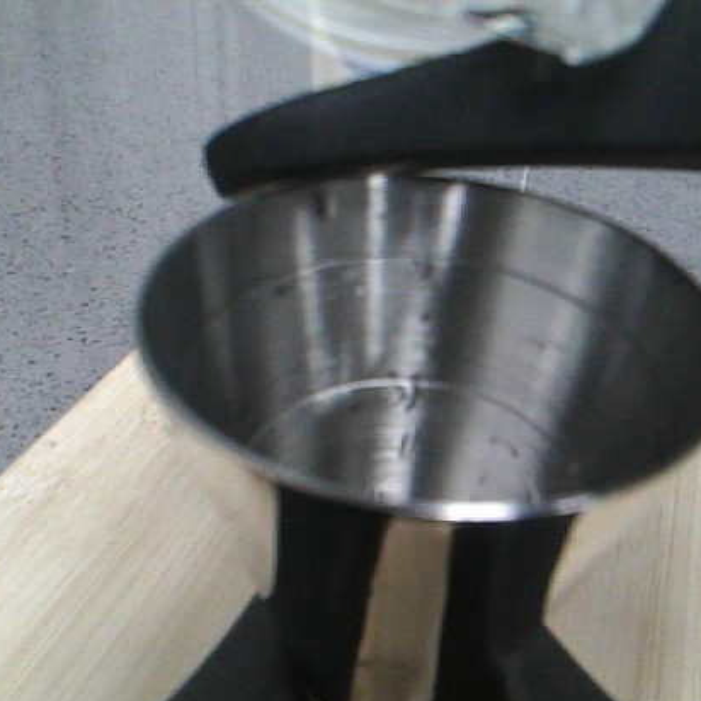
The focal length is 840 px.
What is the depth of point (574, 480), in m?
0.11
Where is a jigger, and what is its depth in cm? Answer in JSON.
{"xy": [446, 364], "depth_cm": 11.4}
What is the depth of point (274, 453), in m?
0.11
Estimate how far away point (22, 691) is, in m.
0.16
